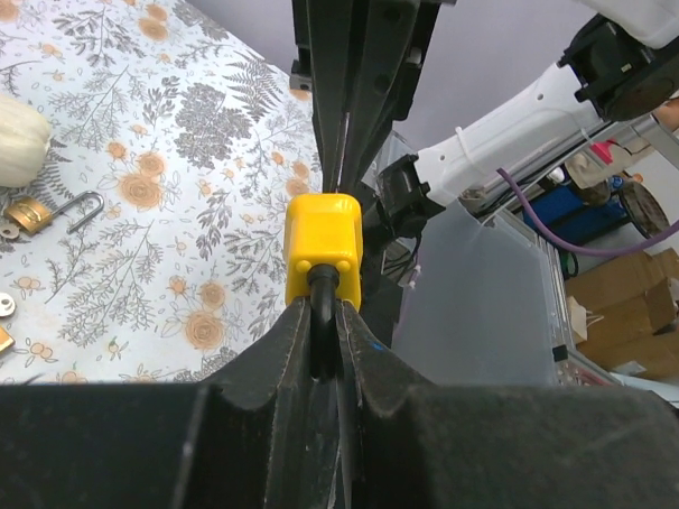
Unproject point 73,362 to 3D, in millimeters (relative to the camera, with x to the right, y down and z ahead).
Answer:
(-227, 92, 365)

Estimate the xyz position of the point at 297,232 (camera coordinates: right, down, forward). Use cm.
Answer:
(-1.4, -0.7, 14.9)

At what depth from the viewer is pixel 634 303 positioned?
196.7 cm

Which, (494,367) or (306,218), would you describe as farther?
(494,367)

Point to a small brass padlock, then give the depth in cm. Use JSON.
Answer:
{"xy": [45, 212], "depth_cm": 39.7}

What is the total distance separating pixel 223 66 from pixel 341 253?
615 mm

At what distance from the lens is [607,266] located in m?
2.22

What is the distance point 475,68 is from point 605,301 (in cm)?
180.6

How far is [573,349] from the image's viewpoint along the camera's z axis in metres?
0.85

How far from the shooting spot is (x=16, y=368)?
33.9 cm

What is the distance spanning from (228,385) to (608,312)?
2366mm

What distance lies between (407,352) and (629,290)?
1.88 metres

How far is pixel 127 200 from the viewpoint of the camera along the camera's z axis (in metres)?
0.46

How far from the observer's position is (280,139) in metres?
0.66

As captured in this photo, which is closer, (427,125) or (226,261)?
(226,261)

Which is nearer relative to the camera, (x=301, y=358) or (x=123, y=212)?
(x=301, y=358)

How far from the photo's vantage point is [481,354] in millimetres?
704

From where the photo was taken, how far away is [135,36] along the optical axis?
58.0 centimetres
